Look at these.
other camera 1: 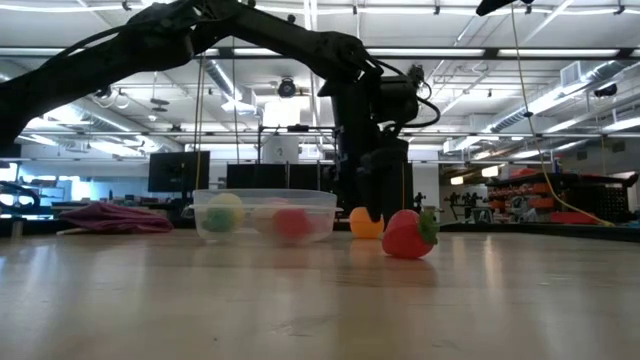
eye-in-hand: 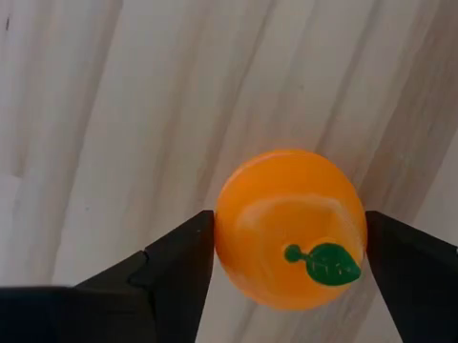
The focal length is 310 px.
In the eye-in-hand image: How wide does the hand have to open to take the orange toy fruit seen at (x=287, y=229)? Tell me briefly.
Close to 0.046m.
